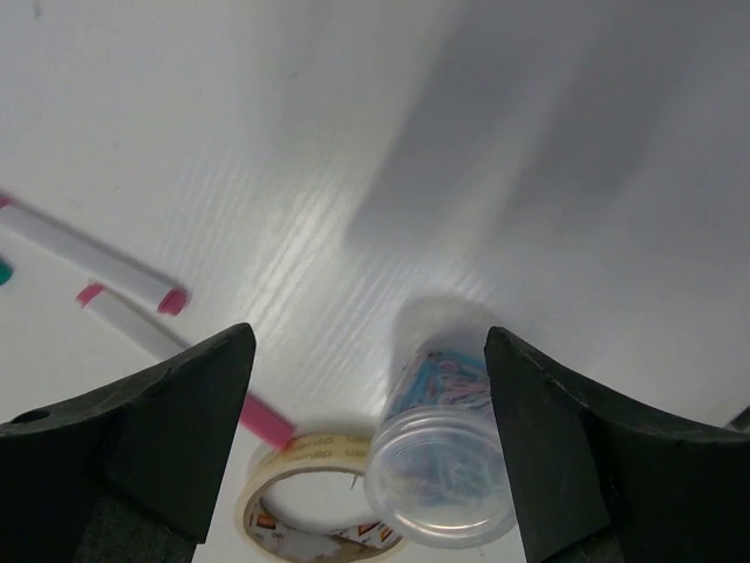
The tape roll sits 104 millimeters from the gripper's fingertips.
